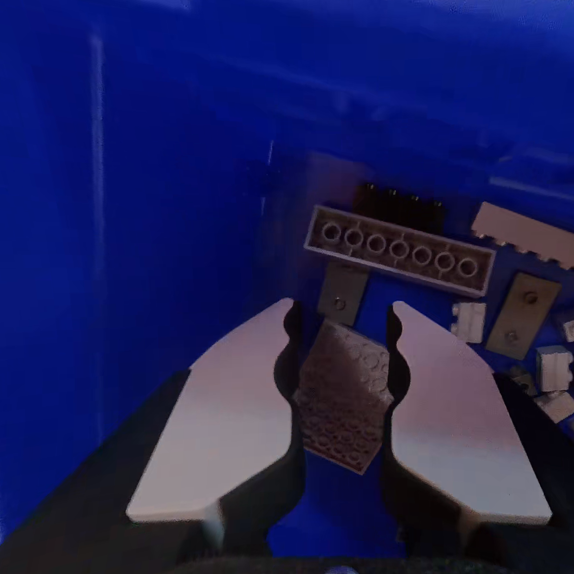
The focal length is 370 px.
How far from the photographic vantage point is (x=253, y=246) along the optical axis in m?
0.153

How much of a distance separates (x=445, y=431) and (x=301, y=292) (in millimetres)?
93

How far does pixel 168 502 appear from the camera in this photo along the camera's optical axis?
63 millimetres

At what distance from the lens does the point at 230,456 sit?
70 mm

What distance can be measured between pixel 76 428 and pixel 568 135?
11.1cm

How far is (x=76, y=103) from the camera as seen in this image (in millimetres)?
74

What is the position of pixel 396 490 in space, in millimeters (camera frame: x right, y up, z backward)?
(21, -39, -65)

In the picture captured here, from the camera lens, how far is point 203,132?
10.8 cm

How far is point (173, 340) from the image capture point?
11.8cm

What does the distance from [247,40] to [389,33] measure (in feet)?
0.072

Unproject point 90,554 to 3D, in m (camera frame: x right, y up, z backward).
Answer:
(-0.028, -0.040, -0.057)

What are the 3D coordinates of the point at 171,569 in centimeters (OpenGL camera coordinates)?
(-1.6, -4.1, -5.3)

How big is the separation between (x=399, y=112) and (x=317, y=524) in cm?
19.2

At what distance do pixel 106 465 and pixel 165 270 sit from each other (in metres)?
0.051

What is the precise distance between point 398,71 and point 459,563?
66 mm

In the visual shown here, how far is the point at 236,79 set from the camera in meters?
0.078

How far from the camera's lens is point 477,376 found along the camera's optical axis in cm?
8.4

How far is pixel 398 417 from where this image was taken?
0.243 ft
